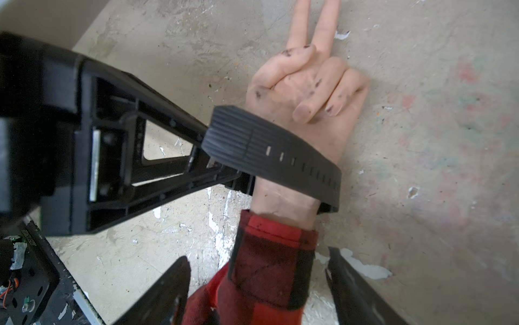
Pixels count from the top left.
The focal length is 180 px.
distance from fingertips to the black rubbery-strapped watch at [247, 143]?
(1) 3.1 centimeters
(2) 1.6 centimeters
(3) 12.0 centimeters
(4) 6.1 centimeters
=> 4
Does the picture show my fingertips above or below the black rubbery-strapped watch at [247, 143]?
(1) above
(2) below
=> 2
